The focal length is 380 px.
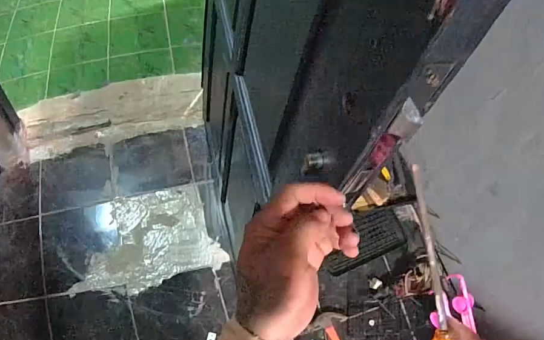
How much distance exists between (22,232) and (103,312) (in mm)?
453

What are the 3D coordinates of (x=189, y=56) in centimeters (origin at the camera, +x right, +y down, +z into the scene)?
(-39.4, -54.0, 169.4)

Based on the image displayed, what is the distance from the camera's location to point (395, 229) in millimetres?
1385

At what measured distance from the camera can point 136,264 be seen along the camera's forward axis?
46.23 inches

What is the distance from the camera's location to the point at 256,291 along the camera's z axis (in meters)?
0.248

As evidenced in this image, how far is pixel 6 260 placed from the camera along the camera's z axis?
109.1cm

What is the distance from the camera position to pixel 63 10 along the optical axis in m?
1.716

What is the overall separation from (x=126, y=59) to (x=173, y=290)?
3.621ft

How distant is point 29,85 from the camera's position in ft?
4.750

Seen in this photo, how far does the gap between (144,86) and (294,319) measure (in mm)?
1474

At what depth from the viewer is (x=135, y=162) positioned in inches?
54.35

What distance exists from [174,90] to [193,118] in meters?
0.181

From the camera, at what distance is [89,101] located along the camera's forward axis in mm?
1452

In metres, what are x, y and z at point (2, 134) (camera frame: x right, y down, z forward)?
(-1.049, -0.147, 1.173)

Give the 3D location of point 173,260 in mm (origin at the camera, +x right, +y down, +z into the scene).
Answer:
(-337, 305, 1211)

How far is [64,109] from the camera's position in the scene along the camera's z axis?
1.402 meters
